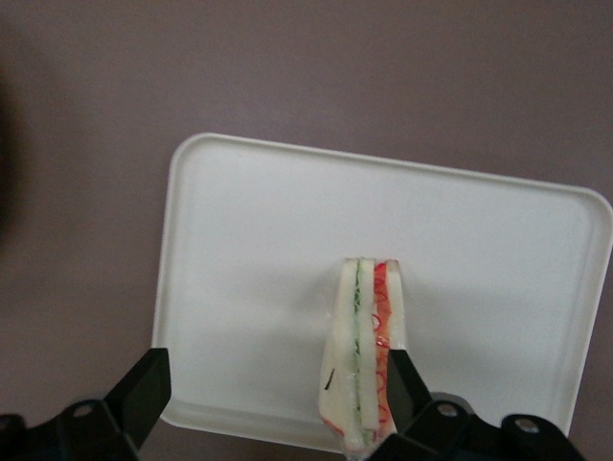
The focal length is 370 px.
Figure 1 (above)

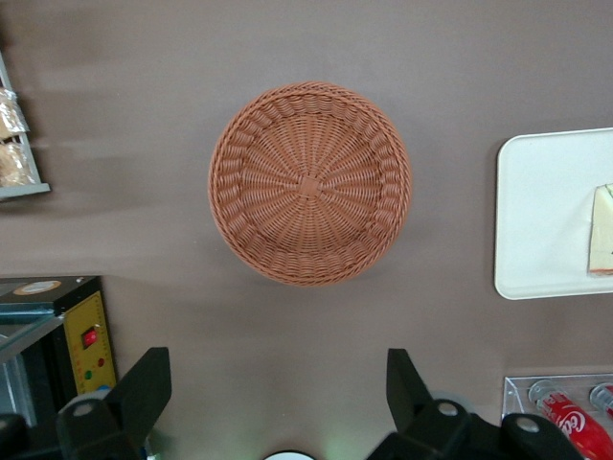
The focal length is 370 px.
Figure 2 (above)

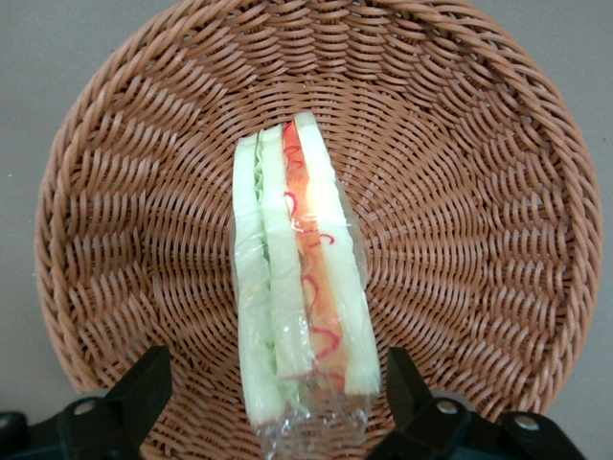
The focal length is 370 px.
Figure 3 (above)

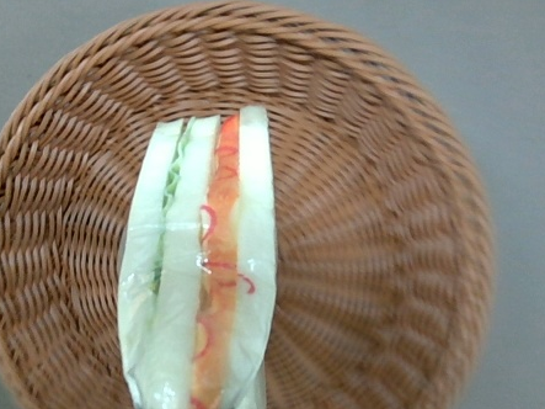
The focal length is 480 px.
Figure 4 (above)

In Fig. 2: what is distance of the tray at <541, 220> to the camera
It's roughly 59.4 centimeters from the lens.

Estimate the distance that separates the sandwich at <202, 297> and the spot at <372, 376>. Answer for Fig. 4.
I get 19.6 centimeters.

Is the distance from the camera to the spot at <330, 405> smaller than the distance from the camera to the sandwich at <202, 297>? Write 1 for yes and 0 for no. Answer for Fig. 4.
0

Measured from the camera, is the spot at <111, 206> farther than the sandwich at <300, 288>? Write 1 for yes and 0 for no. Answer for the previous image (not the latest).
1

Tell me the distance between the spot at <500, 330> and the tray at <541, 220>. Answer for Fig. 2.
Around 19.7 centimeters, point to point.

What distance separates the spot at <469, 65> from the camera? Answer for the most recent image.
Depth: 30.9 centimeters.

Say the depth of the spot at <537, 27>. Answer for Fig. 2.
Its depth is about 53.4 centimeters.

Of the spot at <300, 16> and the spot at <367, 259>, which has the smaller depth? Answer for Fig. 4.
That would be the spot at <300, 16>.

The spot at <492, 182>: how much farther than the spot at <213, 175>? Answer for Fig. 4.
The spot at <492, 182> sits 14.8 centimeters further back.

